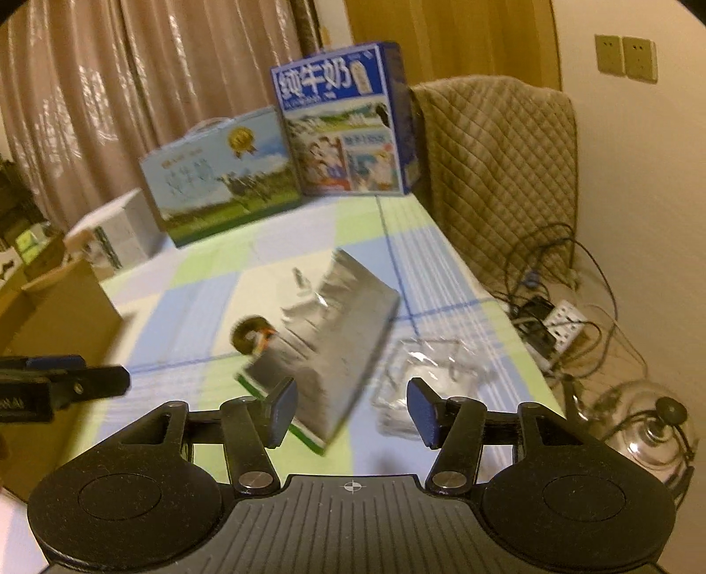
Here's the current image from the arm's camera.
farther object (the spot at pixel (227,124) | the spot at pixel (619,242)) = spot at pixel (619,242)
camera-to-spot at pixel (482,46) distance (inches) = 20.1
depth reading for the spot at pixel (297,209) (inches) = 24.2
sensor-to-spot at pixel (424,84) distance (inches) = 21.1
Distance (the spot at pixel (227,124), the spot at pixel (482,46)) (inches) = 22.1
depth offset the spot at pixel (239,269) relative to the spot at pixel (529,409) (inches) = 15.9
